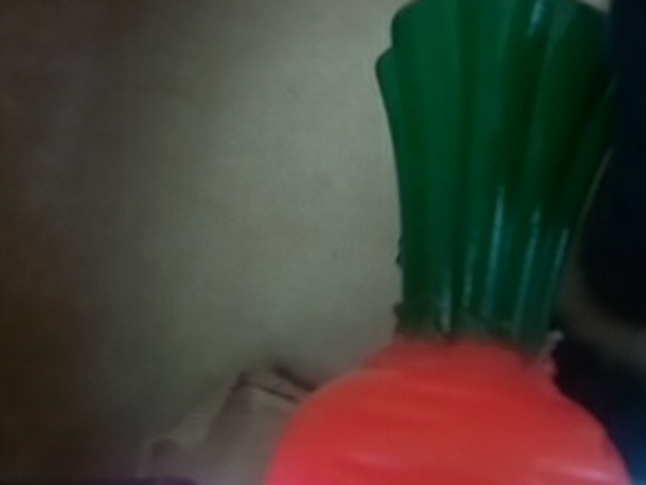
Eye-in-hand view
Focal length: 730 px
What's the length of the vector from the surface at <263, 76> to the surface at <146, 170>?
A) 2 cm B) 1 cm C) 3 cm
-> C)
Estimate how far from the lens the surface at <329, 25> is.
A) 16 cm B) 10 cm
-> A)
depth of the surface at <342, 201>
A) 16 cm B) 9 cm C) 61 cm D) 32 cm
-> A)
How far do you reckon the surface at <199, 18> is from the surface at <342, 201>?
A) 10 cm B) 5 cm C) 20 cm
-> B)
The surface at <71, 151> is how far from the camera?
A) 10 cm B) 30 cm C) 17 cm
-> C)
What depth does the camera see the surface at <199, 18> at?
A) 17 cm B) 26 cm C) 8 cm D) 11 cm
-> A)
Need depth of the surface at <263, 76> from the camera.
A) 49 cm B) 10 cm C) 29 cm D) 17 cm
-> D)
